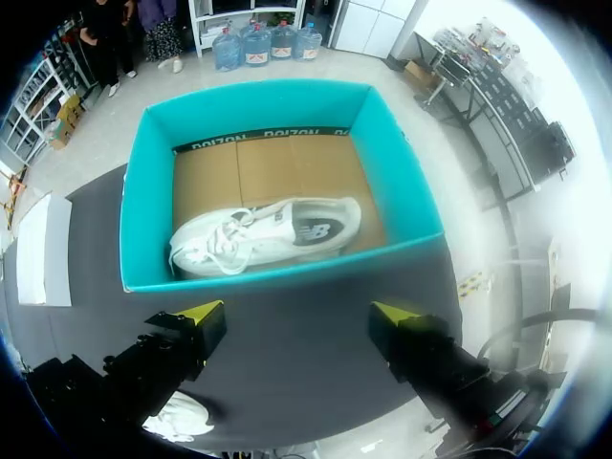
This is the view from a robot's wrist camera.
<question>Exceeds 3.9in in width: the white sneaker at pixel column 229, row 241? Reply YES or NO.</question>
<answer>NO.</answer>
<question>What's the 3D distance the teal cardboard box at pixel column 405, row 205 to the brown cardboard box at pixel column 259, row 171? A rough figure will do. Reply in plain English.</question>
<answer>11in</answer>
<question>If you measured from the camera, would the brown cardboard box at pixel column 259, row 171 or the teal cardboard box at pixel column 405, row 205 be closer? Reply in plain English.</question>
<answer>That would be the teal cardboard box.</answer>
